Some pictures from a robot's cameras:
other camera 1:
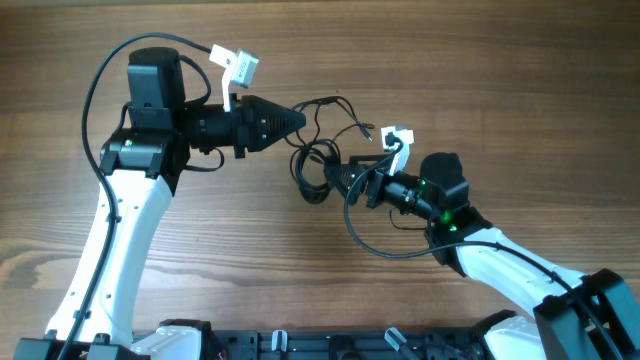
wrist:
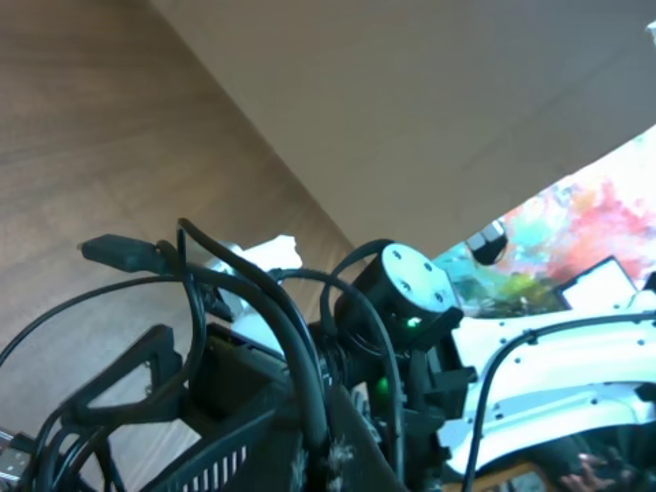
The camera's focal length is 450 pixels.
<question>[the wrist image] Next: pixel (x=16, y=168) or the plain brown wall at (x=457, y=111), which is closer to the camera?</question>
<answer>pixel (x=16, y=168)</answer>
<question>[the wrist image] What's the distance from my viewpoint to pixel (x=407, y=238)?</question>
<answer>96.2 centimeters</answer>
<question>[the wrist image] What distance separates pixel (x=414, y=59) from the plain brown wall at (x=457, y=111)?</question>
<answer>12.4 centimeters</answer>
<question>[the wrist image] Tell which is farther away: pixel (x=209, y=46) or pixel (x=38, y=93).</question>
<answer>pixel (x=209, y=46)</answer>
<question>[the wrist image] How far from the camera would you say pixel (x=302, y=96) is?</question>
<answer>88.0 centimeters</answer>
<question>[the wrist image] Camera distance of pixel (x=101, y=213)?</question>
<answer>49.2 centimeters</answer>
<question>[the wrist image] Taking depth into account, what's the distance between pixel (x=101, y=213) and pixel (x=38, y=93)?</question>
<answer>17.0 centimeters</answer>
